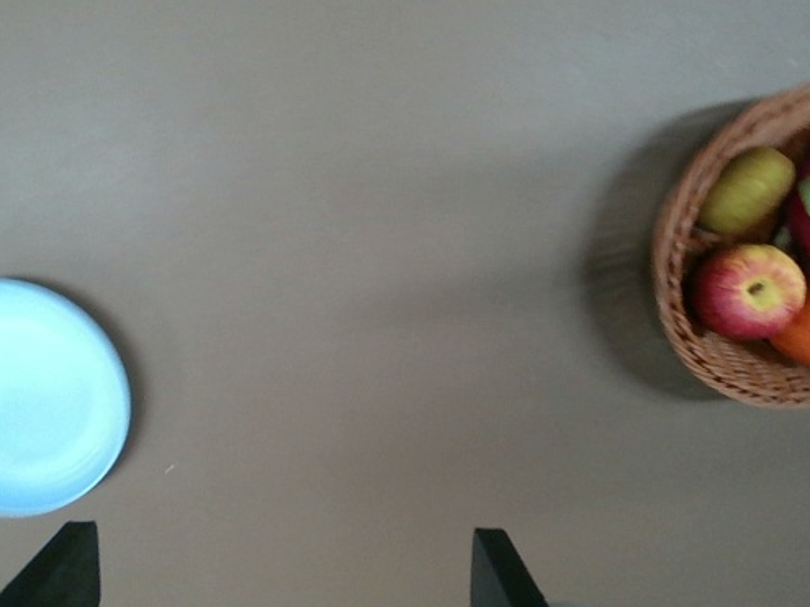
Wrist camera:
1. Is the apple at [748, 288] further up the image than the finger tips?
yes
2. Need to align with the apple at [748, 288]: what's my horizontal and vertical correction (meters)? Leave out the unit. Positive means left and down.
(-0.321, -0.062)
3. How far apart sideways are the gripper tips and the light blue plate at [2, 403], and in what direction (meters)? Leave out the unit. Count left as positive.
0.260
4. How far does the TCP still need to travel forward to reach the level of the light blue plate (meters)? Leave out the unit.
0.360
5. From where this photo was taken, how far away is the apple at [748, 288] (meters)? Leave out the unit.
0.463
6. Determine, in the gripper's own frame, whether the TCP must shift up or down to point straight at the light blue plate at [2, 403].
down
